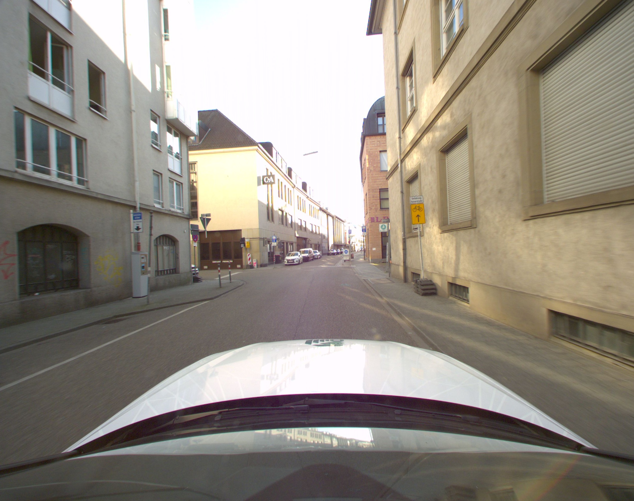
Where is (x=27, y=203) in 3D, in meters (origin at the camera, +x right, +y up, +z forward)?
(-7.30, 1.11, 5.89)

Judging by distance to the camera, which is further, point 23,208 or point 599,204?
point 23,208

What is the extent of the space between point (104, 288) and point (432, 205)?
425 inches

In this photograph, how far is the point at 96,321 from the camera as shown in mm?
6087

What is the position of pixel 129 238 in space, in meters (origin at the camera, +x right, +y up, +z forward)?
(-7.22, 0.38, 8.94)

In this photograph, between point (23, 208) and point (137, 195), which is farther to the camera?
point (137, 195)

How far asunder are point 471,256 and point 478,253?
0.28 metres

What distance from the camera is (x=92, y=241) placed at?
7521 millimetres

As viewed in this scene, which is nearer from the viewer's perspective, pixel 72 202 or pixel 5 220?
pixel 5 220

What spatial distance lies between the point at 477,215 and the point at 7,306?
10677 mm

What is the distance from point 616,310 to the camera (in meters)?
2.59

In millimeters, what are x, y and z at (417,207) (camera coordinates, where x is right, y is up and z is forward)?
(2979, 1262, 7320)

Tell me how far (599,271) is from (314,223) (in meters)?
50.9

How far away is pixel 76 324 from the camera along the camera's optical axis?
5.82 m

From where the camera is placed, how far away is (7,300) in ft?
17.9

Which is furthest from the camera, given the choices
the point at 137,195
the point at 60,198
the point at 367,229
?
the point at 367,229

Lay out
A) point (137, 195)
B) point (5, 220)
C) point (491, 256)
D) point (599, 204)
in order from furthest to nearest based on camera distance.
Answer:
1. point (137, 195)
2. point (5, 220)
3. point (491, 256)
4. point (599, 204)

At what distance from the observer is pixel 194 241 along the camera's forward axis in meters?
13.9

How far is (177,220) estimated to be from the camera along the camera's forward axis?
38.7ft

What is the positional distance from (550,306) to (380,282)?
697 cm

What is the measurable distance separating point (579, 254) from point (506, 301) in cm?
153

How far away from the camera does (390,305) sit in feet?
20.8

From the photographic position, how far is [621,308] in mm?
2541
